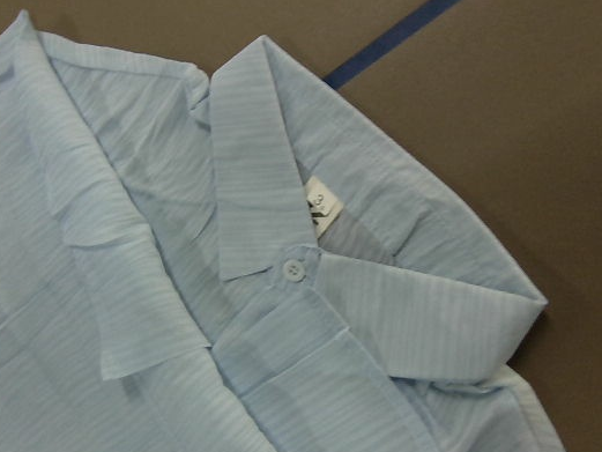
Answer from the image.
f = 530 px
Query: Find a white button. Give the pixel, then the depth in inches. Don't guess: give "N/A" if it isn't shown.
Result: (292,267), 10.9 inches
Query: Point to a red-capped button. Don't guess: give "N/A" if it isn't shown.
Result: N/A
Query: Tell me the distance between the camera and the collar @ (255,182). Use inches. Don't guess: give "N/A" if it isn't shown.
Result: 11.5 inches
Query: Locate the neck label and estimate the distance from the camera (inches). Don't guess: give "N/A" if it isn't shown.
Result: (319,206), 11.1 inches
